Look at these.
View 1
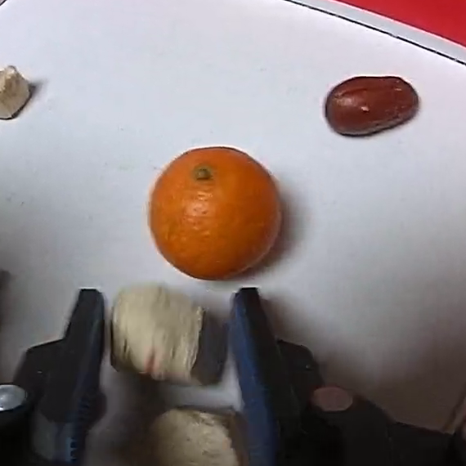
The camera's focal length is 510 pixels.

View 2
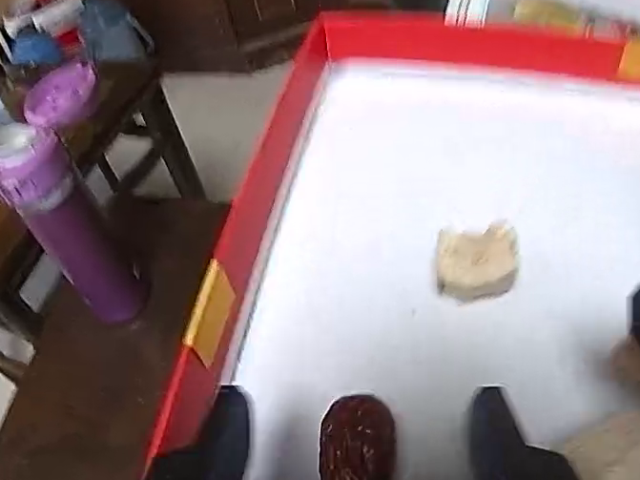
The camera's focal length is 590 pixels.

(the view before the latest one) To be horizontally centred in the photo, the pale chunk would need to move right.
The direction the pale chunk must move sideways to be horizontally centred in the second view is left.
